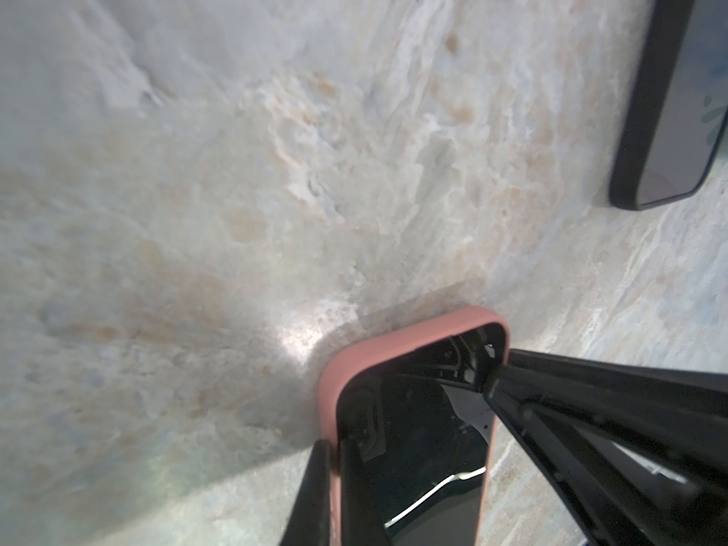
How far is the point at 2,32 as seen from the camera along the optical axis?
42 millimetres

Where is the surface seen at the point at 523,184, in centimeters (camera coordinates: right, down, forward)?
(5.7, -3.0, 11.9)

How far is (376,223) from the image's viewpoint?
8.9cm

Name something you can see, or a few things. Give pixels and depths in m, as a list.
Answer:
- screen [425, 426]: 0.111 m
- pink phone case [377, 349]: 0.094 m

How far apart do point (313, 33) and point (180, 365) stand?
7.8 centimetres

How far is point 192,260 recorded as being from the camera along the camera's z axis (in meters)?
0.065

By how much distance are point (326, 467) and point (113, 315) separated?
2.39 inches

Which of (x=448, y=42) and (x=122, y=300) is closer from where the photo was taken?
(x=122, y=300)

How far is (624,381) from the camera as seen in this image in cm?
10.1

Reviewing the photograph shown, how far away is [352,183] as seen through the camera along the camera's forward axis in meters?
0.082

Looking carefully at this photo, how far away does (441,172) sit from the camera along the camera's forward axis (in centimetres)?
9.6

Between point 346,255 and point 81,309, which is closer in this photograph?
point 81,309

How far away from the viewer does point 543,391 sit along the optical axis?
10.4 cm

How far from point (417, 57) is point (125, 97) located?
68 millimetres

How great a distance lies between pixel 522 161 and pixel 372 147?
0.063 metres

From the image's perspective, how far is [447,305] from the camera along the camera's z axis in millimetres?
115

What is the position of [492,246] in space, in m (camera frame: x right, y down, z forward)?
(0.047, -0.009, 0.119)

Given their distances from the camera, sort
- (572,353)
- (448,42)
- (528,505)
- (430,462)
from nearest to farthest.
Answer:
(448,42)
(430,462)
(572,353)
(528,505)
